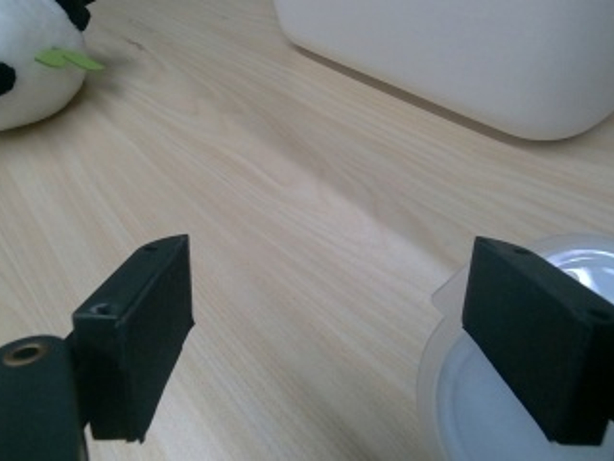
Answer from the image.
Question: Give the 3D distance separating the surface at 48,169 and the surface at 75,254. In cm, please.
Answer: around 10 centimetres

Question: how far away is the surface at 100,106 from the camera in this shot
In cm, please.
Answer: around 33 centimetres

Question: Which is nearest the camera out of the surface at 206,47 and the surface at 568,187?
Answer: the surface at 568,187

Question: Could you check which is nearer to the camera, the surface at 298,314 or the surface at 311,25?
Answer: the surface at 298,314

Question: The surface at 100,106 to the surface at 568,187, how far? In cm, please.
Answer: around 33 centimetres

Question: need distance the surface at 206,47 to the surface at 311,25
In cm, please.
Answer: around 12 centimetres

